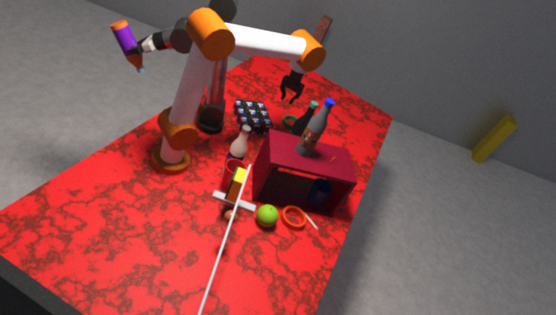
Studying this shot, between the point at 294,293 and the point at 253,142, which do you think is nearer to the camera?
the point at 294,293

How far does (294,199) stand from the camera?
1.422m

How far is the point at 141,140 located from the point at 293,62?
0.634 metres

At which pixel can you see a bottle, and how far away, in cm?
(314, 130), 123.0 cm

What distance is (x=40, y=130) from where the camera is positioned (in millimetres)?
2287

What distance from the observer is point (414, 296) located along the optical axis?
7.872 ft

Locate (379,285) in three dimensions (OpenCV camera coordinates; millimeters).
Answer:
(653, 822, 2361)

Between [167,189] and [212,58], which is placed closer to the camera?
[212,58]

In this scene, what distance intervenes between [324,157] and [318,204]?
0.681ft

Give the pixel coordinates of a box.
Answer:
(252, 116)

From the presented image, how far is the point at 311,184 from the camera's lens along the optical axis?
59.81 inches

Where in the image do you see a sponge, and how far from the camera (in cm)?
(235, 185), 116.1 cm

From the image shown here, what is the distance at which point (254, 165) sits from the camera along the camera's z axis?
145.2 cm

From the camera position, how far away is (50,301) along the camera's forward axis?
0.482 meters

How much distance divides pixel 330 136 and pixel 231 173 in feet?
2.407

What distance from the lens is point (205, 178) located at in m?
1.353

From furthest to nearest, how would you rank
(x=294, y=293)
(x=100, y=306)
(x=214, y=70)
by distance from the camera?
(x=214, y=70) > (x=294, y=293) > (x=100, y=306)

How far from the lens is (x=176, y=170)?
4.253 feet

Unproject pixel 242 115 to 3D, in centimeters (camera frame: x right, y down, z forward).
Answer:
(-15.5, -18.7, 161.8)

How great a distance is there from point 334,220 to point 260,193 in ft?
1.021
